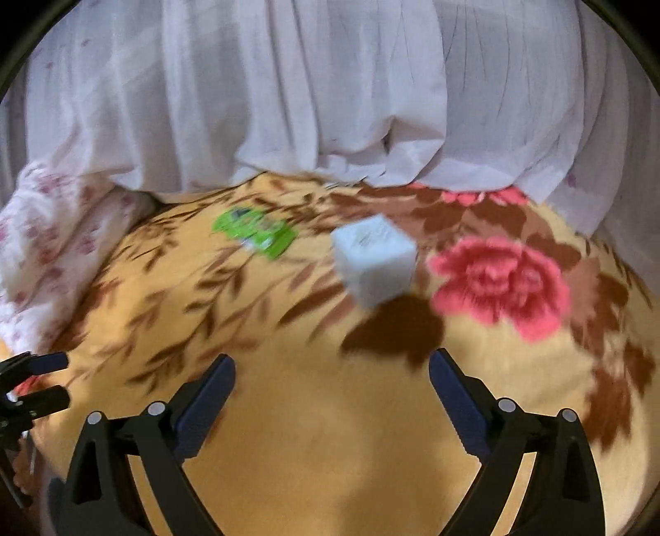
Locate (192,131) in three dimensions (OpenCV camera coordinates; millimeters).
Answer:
(-277, -308, 379)

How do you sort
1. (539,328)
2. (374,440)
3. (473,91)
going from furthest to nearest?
(473,91) > (539,328) > (374,440)

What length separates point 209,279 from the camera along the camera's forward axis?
0.318 metres

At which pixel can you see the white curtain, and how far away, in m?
[330, 95], 0.343 m

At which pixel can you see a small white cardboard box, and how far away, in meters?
(373, 261), 0.223 meters

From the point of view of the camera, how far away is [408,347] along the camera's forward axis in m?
0.224

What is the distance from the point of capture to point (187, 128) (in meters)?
0.371

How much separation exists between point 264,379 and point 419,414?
0.459 feet

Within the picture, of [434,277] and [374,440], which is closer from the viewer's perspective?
[374,440]

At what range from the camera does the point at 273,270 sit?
1.034 ft

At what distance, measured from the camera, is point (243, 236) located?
34.1 centimetres

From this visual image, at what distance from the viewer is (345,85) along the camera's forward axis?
1.079 ft

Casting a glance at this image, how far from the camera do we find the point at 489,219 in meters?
0.342

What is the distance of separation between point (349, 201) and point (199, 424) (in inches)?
16.17

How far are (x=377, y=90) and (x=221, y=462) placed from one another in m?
0.511

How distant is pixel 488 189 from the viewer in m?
0.382

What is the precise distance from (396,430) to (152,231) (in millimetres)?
602

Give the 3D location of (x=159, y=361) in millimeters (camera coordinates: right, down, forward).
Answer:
(-201, 88, 236)

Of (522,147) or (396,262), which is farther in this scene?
(522,147)
